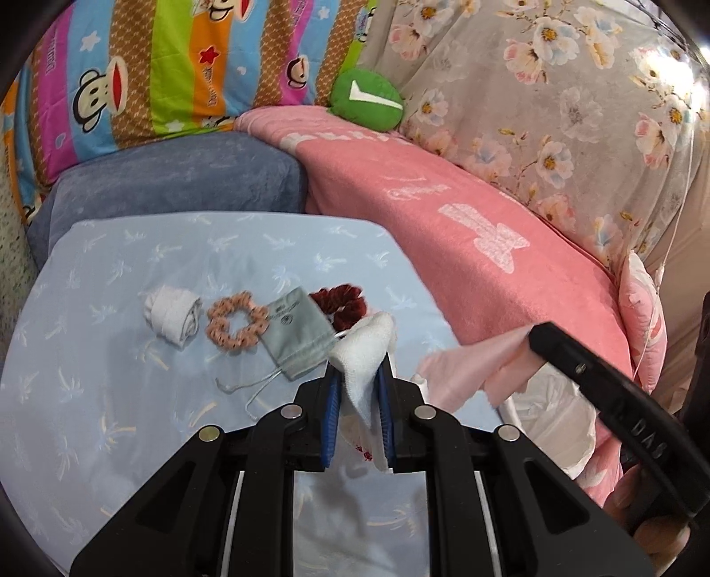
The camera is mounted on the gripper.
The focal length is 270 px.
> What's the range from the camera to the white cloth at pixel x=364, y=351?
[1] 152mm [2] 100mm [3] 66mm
[2] 100mm
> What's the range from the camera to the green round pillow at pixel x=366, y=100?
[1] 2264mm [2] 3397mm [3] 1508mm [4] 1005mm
[4] 1005mm
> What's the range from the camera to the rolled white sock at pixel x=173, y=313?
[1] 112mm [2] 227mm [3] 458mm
[2] 227mm
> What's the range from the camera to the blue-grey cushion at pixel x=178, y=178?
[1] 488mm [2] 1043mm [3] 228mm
[1] 488mm
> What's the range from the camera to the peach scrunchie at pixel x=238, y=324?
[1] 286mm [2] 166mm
[1] 286mm
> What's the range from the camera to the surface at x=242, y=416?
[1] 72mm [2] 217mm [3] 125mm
[2] 217mm
